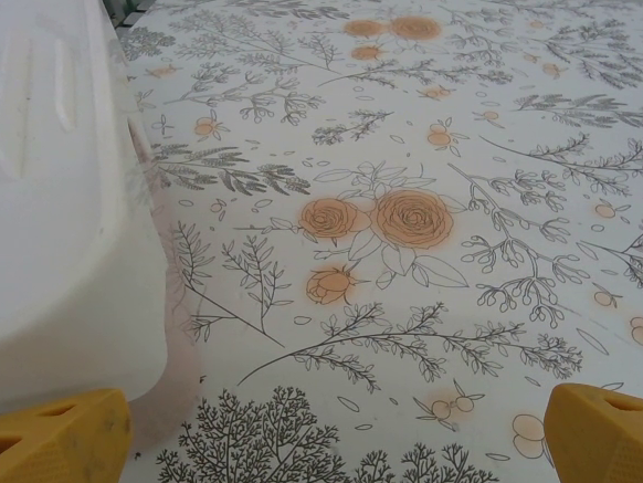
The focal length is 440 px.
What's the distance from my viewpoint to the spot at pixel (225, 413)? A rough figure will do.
16 centimeters
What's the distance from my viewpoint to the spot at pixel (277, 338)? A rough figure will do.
18 centimeters
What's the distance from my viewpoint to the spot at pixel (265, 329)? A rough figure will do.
18 centimeters
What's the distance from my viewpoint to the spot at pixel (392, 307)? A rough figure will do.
18 centimeters
